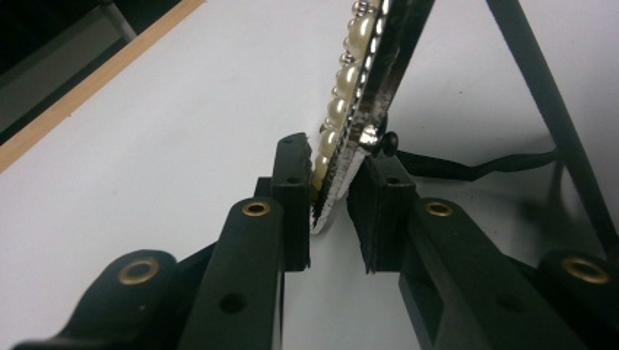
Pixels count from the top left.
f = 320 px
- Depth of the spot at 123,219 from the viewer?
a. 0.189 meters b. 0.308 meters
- a.
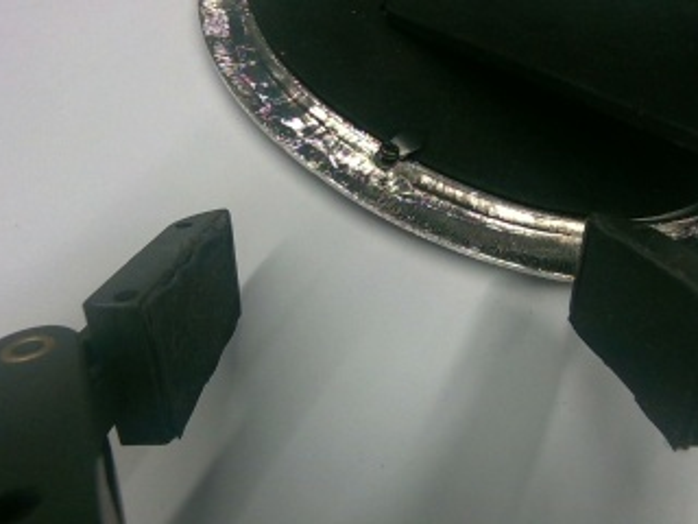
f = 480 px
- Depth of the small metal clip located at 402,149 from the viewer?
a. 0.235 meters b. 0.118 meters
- b.
